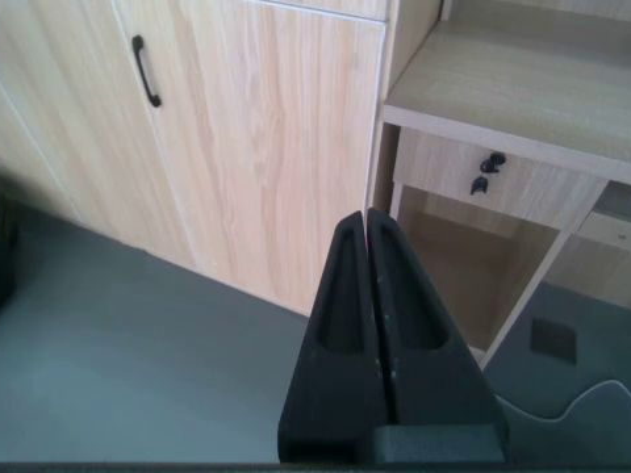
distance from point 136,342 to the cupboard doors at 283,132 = 0.721 m
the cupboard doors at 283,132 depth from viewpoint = 0.713 m
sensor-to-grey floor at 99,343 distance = 1.100 m
